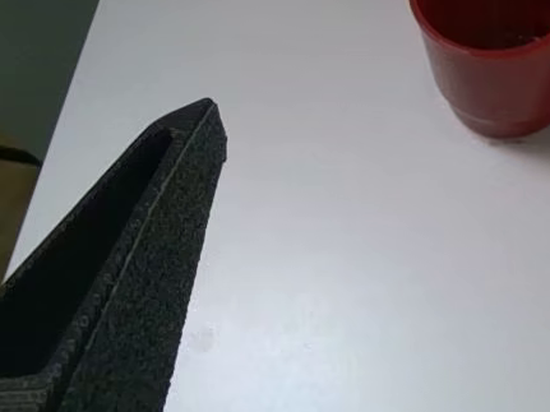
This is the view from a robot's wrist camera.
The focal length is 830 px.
how far the point at (304,133) from the dark-red cup at (499,26)
I need it in millimetres.
Answer:
Straight line: 123 millimetres.
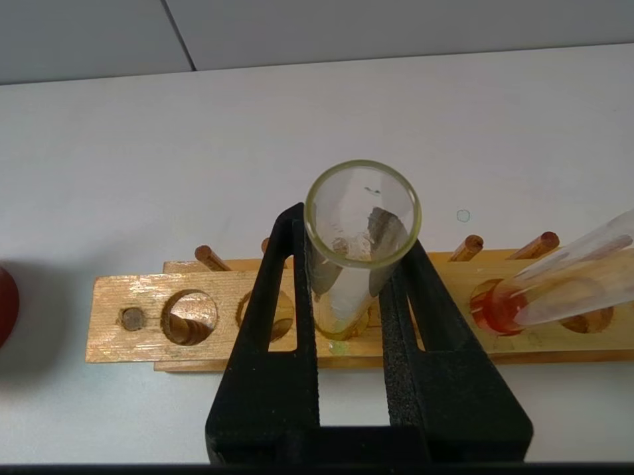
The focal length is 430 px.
how far the point at (38,227) from the point at (290,102)
I need it in millimetres.
Answer:
Straight line: 195 millimetres.
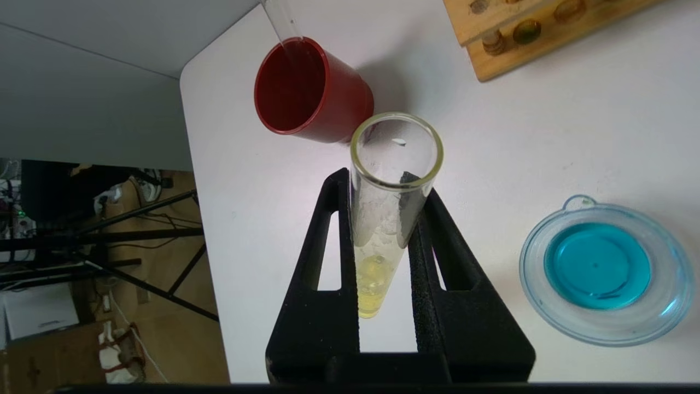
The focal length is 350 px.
how far the dark-red cup at (312,93) from the point at (612,218)
I need it in millimetres.
Answer:
Straight line: 279 millimetres.
